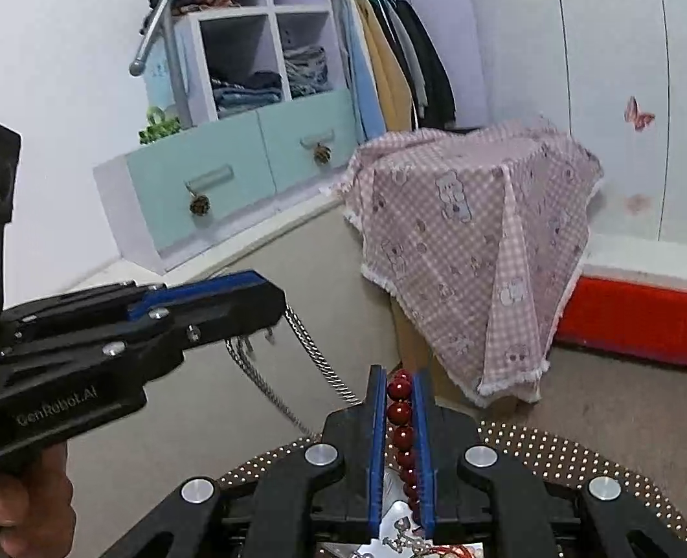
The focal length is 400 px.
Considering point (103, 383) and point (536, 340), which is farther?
point (536, 340)

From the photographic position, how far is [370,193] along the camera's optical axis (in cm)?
110.4

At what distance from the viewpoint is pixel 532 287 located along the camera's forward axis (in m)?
0.901

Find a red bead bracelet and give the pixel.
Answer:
[401, 414]

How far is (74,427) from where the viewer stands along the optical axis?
8.2 cm

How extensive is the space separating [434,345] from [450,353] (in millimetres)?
59

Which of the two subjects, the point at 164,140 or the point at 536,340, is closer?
the point at 164,140

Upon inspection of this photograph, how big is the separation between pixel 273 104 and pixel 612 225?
1325 mm

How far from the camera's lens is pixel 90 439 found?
2.171ft

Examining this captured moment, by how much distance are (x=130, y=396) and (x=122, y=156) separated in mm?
841

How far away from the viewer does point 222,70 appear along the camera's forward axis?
1033 mm

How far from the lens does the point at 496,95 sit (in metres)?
1.391

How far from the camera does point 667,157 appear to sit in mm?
1052

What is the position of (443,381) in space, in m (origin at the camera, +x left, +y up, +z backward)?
(-0.334, -0.351, -1.301)

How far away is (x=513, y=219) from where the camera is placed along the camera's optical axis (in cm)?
85.1

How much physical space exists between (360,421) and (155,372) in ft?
0.212

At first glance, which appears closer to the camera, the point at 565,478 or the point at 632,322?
the point at 565,478

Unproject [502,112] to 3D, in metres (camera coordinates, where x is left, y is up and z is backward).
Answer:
(-0.619, 0.672, -1.414)
